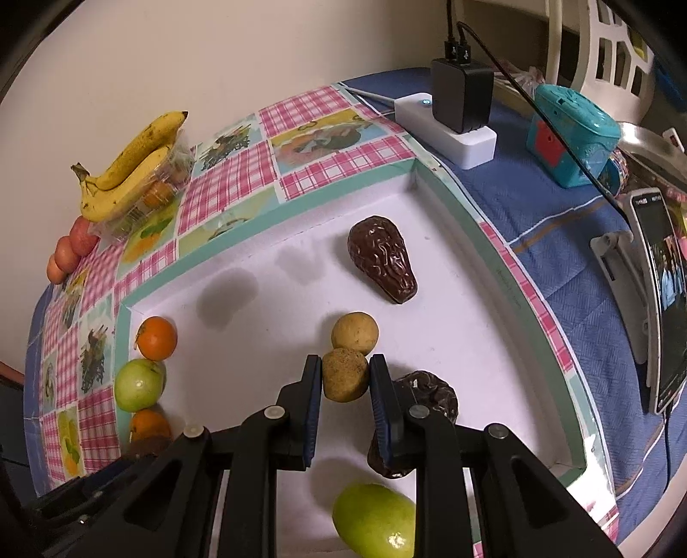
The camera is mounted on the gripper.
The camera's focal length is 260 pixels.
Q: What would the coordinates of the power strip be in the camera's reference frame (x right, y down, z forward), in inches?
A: [4.4, -5.0, 7.3]
